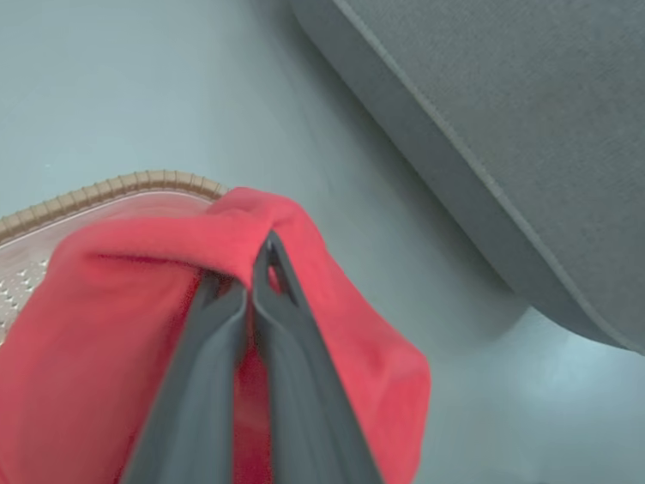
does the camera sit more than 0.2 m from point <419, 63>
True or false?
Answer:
True.
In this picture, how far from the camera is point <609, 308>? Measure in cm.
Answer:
38.2 cm.
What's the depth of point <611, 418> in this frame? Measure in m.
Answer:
0.538 m.
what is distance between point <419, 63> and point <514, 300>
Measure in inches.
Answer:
12.0 in.
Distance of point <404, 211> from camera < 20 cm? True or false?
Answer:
False.
